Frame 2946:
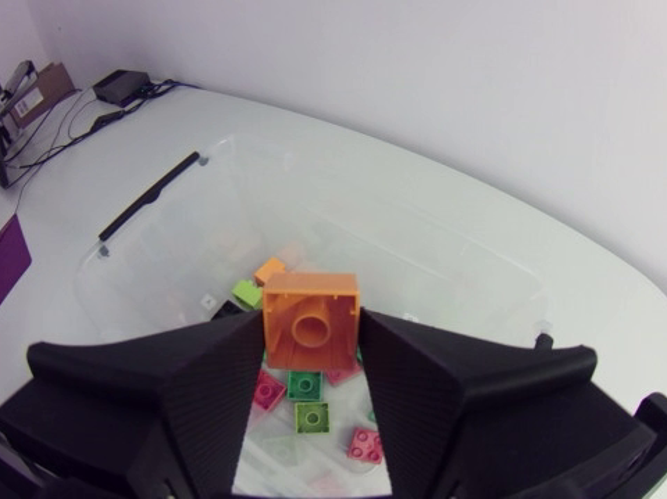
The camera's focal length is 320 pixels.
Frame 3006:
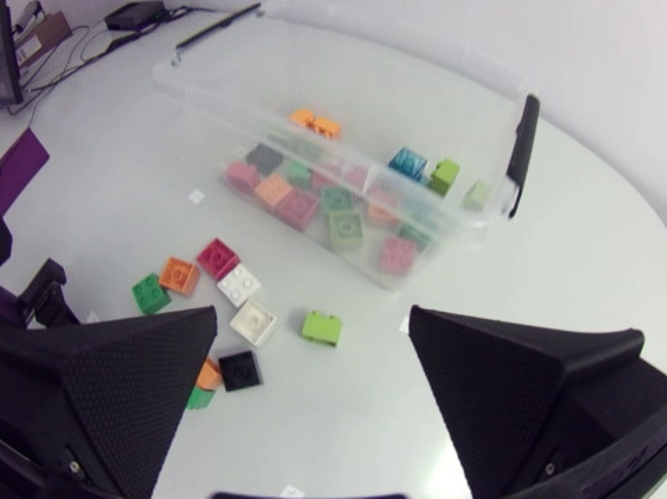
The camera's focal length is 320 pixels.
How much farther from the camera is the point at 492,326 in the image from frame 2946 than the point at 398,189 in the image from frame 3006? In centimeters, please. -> 6.1 cm
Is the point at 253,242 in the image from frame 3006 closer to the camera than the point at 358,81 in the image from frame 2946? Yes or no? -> Yes
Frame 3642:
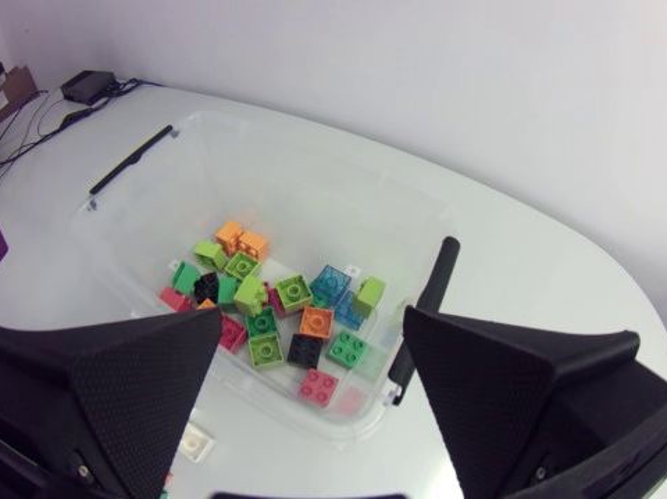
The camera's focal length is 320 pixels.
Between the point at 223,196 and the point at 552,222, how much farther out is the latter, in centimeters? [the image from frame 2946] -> 13.9 cm
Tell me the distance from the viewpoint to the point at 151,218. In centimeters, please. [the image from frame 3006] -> 34.1 cm
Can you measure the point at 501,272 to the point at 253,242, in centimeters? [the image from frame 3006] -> 27.6 cm
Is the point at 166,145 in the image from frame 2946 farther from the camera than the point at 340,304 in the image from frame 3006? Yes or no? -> Yes
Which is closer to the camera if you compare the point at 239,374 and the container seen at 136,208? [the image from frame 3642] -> The point at 239,374
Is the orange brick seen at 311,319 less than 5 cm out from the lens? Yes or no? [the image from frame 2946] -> No
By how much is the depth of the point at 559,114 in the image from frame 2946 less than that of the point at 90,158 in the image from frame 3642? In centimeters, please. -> 19.8 cm
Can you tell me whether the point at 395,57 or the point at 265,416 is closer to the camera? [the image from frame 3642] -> The point at 265,416
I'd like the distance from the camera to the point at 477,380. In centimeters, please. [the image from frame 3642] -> 6.5 cm
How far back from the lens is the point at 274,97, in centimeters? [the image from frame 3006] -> 34.5 cm
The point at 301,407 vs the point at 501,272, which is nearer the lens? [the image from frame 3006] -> The point at 301,407
